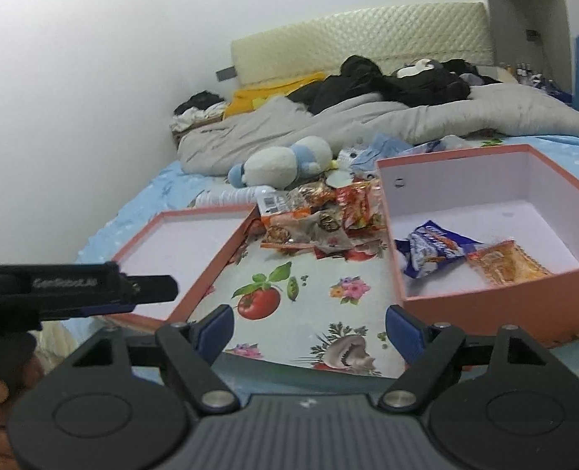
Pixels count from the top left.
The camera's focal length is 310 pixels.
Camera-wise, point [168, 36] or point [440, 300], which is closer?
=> Point [440, 300].
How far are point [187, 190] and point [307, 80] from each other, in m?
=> 1.31 meters.
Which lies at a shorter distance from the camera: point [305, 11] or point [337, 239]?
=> Point [337, 239].
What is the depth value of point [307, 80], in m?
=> 1.86 meters.
